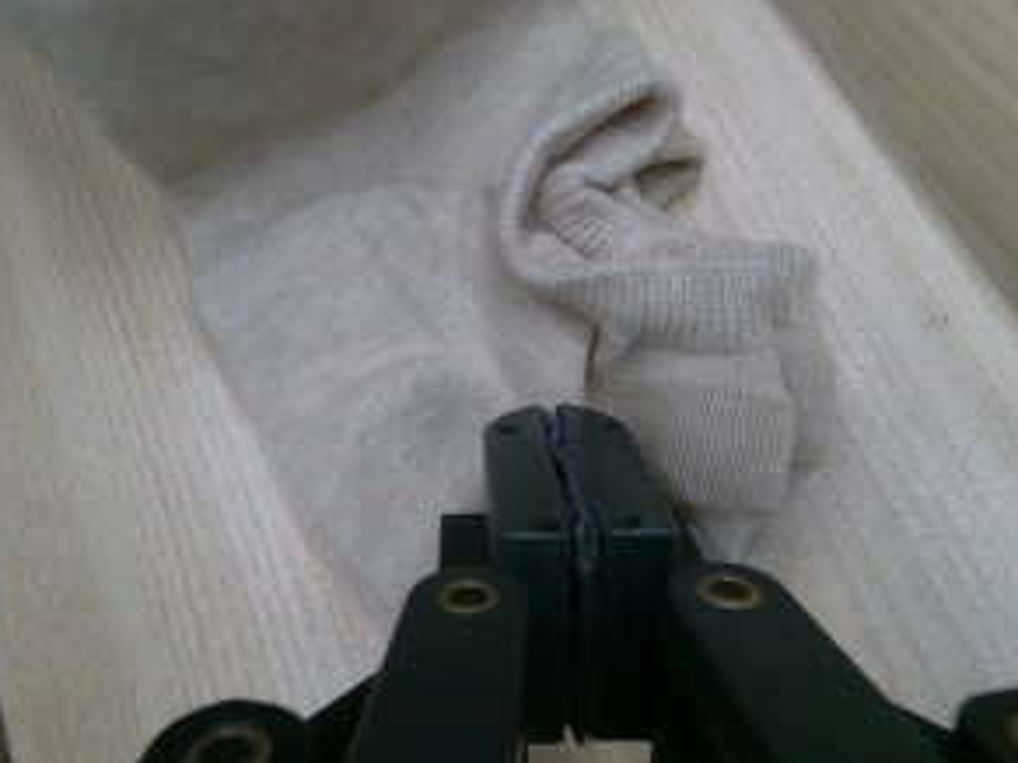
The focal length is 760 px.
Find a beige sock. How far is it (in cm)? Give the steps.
Pixel: (421, 155)
Opposite edges: (219, 349), (676, 91)
Size in pixels = sqrt((676 - 219)^2 + (349 - 91)^2) = 525 px
Physical size ≈ 8.4 cm
Depth = focal length * physical size / size in pixels = 760 * 8.4 / 525 = 12.2 cm
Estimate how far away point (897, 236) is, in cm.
12.1
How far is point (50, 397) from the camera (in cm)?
13.4
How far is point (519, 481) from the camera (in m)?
0.07
